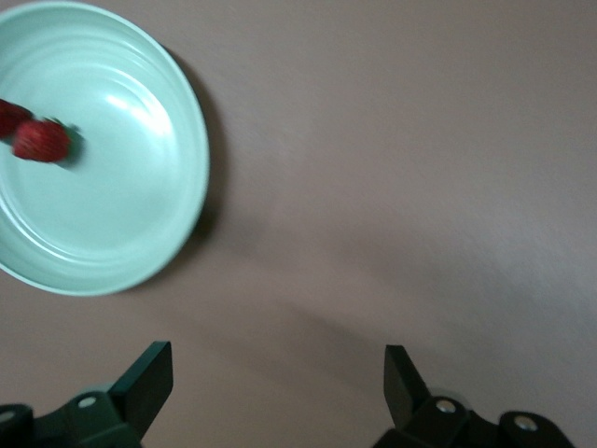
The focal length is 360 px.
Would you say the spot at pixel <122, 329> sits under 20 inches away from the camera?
yes

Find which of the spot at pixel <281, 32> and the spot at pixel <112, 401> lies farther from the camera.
the spot at pixel <281, 32>

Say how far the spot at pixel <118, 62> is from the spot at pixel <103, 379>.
9.8 inches

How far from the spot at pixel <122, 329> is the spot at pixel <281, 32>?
10.1 inches

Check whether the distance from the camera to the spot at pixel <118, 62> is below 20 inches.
yes

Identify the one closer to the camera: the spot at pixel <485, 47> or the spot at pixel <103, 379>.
the spot at pixel <485, 47>

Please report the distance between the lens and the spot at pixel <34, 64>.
10.2 inches

